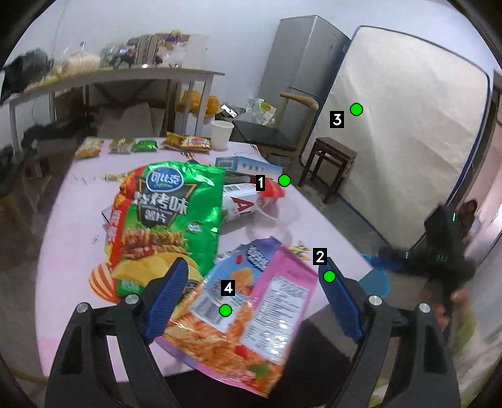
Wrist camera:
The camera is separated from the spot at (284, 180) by 541 millimetres.
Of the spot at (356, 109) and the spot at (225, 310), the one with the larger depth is the spot at (356, 109).
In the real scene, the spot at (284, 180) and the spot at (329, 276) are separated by 461 millimetres, point to point.
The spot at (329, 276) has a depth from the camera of 101 millimetres.
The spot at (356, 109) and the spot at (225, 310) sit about 1806 millimetres from each other.
